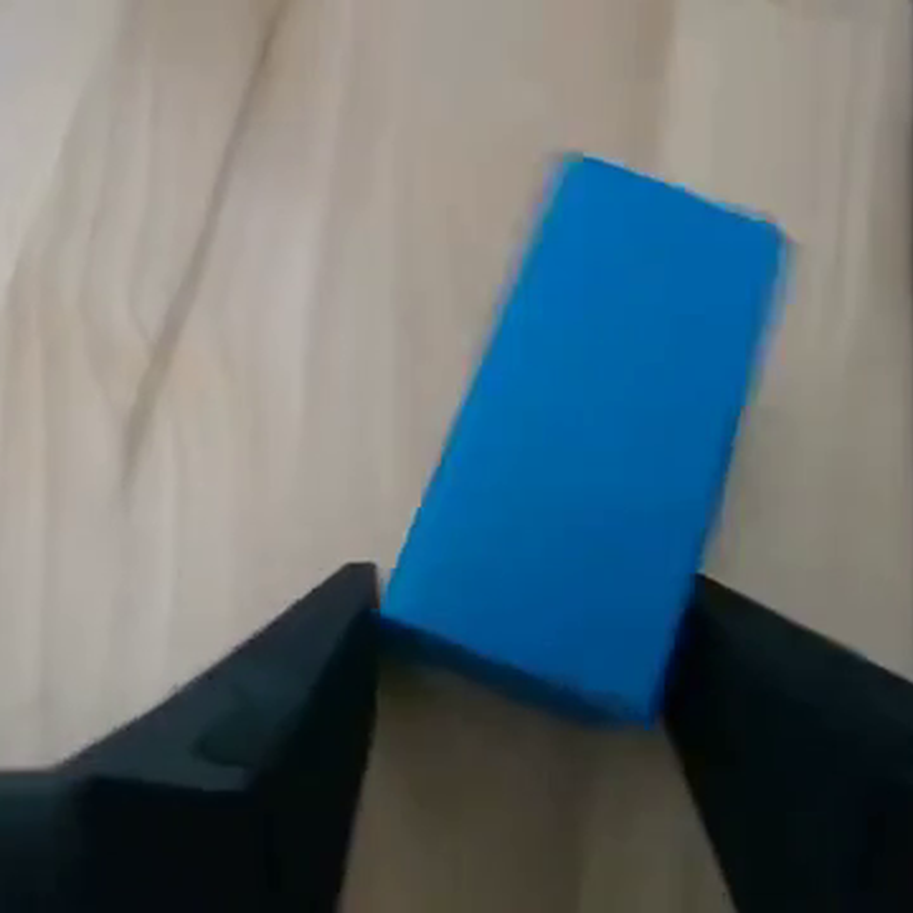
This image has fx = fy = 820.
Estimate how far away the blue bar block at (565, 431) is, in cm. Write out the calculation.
True span ≈ 2.9 cm
Edges: (465, 397), (722, 485)
Apparent span = √((722 - 465)² + (485 - 397)²) = 272 px
Depth = focal length · true span / apparent span = 820 · 2.9 / 272 = 8.7 cm
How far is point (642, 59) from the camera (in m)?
0.140
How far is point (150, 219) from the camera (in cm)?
12.3
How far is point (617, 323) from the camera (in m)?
0.093
